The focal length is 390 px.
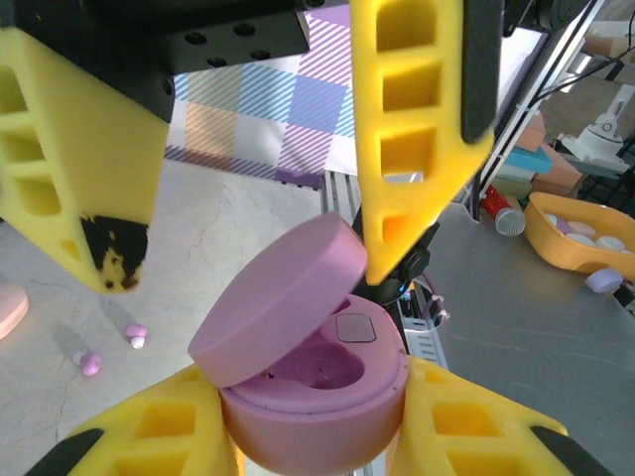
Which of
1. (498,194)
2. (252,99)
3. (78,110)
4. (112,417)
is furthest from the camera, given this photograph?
(498,194)

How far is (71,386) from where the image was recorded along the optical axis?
1.126 feet

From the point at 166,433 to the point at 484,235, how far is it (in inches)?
28.83

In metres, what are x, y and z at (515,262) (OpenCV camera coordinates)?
(0.353, 0.040, 0.671)

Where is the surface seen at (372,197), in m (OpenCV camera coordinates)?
(0.012, -0.008, 0.078)

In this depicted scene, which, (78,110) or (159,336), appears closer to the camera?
(78,110)

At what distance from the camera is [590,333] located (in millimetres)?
574

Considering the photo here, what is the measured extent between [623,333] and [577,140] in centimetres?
77.9

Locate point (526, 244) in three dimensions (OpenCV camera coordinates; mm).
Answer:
(402, 10, 725)

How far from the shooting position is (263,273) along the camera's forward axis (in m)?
0.084

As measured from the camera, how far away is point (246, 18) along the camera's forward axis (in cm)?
11.3

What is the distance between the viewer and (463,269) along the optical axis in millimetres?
620

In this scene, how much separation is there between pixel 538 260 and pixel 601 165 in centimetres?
65.0

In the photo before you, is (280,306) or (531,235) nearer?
(280,306)

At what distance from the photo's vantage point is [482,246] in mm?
683

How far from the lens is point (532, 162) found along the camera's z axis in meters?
0.775

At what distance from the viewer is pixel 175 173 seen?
629 millimetres

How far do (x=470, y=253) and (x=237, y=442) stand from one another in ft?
2.132

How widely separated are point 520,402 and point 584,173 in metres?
0.936

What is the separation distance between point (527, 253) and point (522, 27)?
517 millimetres

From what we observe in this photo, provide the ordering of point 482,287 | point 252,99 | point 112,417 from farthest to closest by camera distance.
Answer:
point 252,99, point 482,287, point 112,417

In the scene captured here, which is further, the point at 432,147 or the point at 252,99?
the point at 252,99

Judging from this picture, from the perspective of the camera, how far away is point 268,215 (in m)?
0.605
